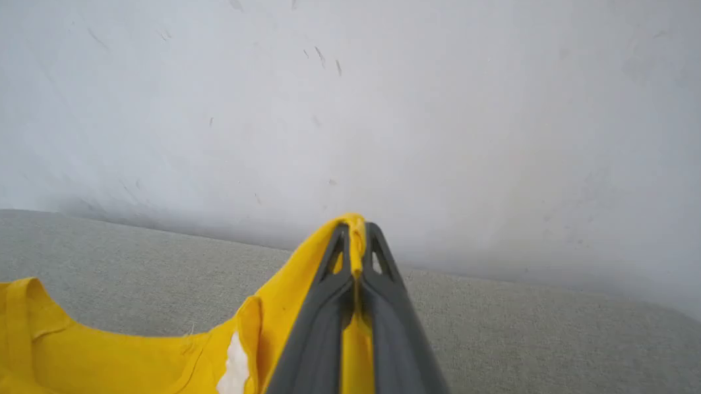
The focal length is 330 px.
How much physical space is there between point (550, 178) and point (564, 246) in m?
0.110

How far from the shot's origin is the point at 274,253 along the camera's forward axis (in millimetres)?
396

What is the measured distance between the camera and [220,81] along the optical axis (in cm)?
37.0

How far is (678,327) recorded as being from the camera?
0.299 metres

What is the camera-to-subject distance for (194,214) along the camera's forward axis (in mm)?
564

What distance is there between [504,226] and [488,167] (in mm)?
93

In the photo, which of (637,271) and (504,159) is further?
(637,271)

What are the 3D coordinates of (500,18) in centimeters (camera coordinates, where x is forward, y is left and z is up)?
(25.6, -12.1, 14.5)

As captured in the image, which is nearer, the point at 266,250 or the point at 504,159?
the point at 504,159

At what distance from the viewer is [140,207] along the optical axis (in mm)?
598

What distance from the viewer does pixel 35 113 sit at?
50.3 cm

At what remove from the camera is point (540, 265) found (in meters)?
0.420

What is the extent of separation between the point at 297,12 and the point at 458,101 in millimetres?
172

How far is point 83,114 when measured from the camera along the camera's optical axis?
47.4cm

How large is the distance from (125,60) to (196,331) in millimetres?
325

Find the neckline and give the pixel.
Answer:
[26, 323]

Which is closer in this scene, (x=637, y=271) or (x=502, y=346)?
(x=502, y=346)

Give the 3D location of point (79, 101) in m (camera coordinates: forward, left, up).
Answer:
(0.457, 0.385, 0.135)
